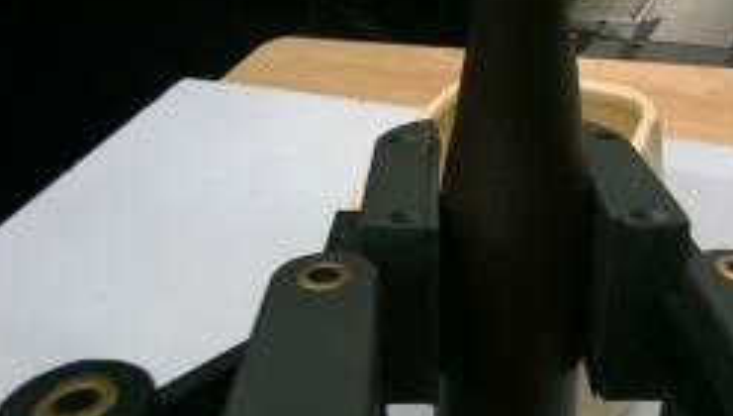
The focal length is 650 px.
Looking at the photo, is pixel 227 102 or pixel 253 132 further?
pixel 227 102

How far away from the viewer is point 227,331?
34.2 centimetres

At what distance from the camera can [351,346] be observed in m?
0.064

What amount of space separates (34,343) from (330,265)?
0.360m

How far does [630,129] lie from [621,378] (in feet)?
0.458

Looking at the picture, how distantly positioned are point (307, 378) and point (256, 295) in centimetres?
29.9

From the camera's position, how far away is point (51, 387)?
0.067m

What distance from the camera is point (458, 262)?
0.086m

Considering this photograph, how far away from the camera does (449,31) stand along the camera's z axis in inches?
55.74

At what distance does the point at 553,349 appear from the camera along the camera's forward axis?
0.085m

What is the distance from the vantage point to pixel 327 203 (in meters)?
0.390

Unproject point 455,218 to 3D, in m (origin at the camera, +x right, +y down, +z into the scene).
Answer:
(0.012, 0.001, 0.086)

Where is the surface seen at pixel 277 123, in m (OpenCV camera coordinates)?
(-0.062, -0.061, 0.475)

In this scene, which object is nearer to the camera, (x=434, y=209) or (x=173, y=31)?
(x=434, y=209)

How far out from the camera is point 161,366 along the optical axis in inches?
13.33

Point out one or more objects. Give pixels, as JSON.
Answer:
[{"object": "cup", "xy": [624, 117]}]

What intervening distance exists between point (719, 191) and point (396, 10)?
48.17 inches
